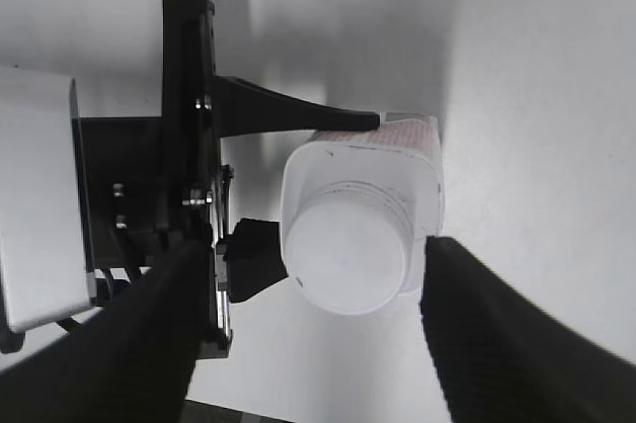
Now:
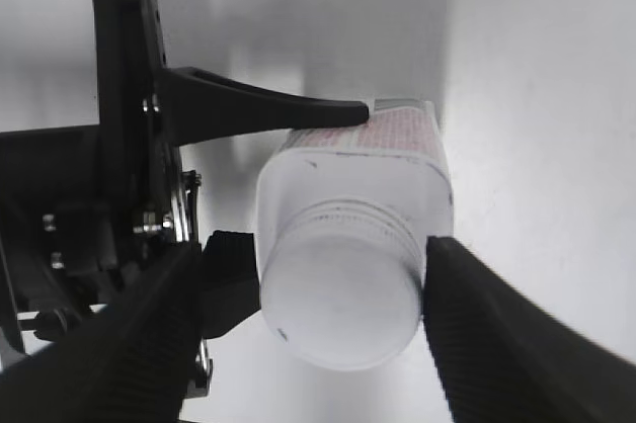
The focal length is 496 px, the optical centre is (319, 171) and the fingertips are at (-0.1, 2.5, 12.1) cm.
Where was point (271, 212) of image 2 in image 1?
[296, 188]
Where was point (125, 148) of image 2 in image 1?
[180, 135]
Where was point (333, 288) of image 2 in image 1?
[341, 245]
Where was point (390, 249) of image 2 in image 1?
[387, 218]
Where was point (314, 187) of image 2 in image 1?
[330, 171]
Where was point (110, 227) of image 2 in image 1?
[166, 197]
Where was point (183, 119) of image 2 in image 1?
[230, 112]
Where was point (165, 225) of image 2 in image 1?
[208, 200]
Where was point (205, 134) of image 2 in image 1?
[246, 124]
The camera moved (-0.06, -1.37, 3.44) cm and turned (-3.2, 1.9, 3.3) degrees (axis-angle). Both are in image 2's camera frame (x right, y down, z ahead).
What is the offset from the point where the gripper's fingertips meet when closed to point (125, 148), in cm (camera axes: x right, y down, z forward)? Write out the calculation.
Match in image 1: (180, 135)
Lens distortion: small
With the camera's turn undone = (180, 135) rotated by (3.2, -1.9, -3.3) degrees = (159, 115)
Parallax in x = 159 - 125 = 34 px
Pixels from centre = 159 - 319 = -160 px
Depth = (focal length × move right - pixels from centre × move ahead) / parallax = (496 × (-0.06) - (-160) × 3.44) / 34 = (-29.76 - (-550.4)) / 34 = 520.64 / 34 = 15.3 cm
Right of the camera = (x - centre x) × depth / focal length = (125 - 319) × 15.3 / 496 = -6.0 cm
Down from the camera = (y - centre y) × depth / focal length = (148 - 171) × 15.3 / 496 = -0.7 cm
From the fingertips = (right, down, depth) - fingertips = (-6.0, -0.7, 15.3) - (-0.1, 2.5, 12.1) = (-5.9, -3.2, 3.2) cm
Would the fingertips close on that exact spot? no
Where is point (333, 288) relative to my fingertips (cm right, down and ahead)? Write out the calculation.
Match in image 1: (341, 245)
Lens distortion: small
With the camera's turn undone = (341, 245) rotated by (3.2, -1.9, -3.3) degrees = (328, 216)
Parallax in y = 216 - 288 = -72 px
Pixels from centre = 216 - 171 = 45 px
Depth = (focal length × move down - pixels from centre × move ahead) / parallax = (496 × (-1.37) - 45 × 3.44) / (-72) = (-679.52 - 154.8) / (-72) = -834.32 / (-72) = 11.6 cm
Right of the camera = (x - centre x) × depth / focal length = (333 - 319) × 11.6 / 496 = 0.3 cm
Down from the camera = (y - centre y) × depth / focal length = (288 - 171) × 11.6 / 496 = 2.7 cm
From the fingertips = (right, down, depth) - fingertips = (0.3, 2.7, 11.6) - (-0.1, 2.5, 12.1) = (0.4, 0.2, -0.5) cm
Would the fingertips close on that exact spot? yes
